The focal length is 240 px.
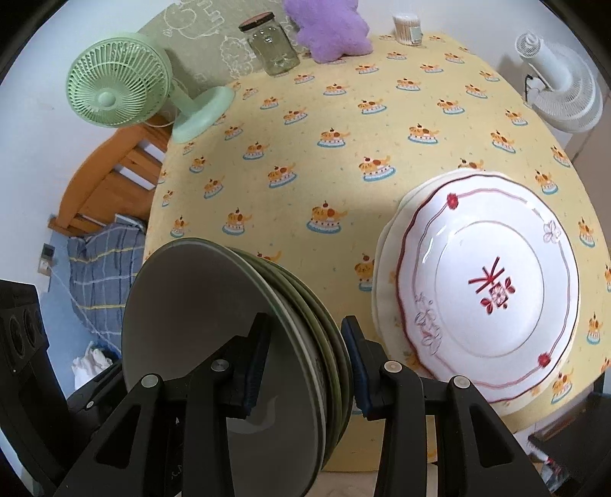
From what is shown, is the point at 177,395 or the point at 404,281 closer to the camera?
the point at 177,395

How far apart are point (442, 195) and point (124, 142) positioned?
2.540 ft

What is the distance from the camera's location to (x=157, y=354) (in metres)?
0.118

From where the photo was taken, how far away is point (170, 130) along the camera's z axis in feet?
1.659

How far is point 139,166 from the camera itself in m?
0.593

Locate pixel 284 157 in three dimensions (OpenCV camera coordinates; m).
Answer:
(-0.026, -0.138, 0.289)

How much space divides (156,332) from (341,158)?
25.4 centimetres

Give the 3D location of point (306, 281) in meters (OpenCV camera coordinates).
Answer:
(0.003, 0.019, 0.232)

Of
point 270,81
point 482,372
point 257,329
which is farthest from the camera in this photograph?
point 270,81

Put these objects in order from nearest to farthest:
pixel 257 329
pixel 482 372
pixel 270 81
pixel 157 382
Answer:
1. pixel 157 382
2. pixel 257 329
3. pixel 482 372
4. pixel 270 81

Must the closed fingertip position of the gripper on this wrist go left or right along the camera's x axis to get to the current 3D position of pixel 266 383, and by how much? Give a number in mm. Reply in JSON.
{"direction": "left", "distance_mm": 23}

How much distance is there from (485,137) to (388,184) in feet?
0.526

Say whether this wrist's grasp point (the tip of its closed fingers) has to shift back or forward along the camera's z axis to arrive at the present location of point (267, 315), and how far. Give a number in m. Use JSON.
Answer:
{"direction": "back", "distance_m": 0.021}

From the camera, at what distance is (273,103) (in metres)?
0.338

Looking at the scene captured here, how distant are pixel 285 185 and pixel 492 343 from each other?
10.74 inches

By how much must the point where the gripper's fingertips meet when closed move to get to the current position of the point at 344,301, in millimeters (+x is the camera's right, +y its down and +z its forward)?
(37, 0, 85)

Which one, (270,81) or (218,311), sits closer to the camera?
(218,311)

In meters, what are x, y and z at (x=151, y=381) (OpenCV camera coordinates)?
(-0.054, 0.043, 0.063)

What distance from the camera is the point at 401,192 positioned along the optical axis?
0.727ft

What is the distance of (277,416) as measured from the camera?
0.119m

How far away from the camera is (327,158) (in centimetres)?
26.5

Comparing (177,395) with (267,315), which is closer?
(177,395)

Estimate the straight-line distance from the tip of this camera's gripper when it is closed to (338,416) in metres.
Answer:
0.059

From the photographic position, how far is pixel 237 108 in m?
0.373

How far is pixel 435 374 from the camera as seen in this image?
0.127m

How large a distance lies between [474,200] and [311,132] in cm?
22.5

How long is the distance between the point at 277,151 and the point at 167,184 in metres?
0.234
